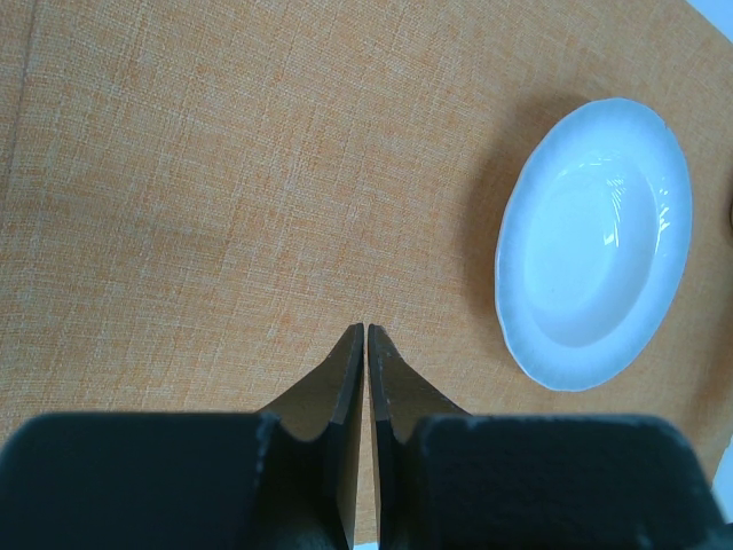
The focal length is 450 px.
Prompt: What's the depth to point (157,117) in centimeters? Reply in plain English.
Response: Depth: 19.3 centimetres.

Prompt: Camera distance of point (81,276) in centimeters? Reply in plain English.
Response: 19.2 centimetres from the camera.

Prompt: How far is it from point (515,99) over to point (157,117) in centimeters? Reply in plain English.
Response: Straight line: 21.0 centimetres.

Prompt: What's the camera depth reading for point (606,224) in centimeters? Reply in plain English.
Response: Point (606,224) sits about 34.6 centimetres away.

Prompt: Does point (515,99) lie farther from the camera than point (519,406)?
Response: nope

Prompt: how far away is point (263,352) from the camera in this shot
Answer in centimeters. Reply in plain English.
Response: 23.9 centimetres, roughly.

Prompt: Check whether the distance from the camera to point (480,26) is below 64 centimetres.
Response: yep

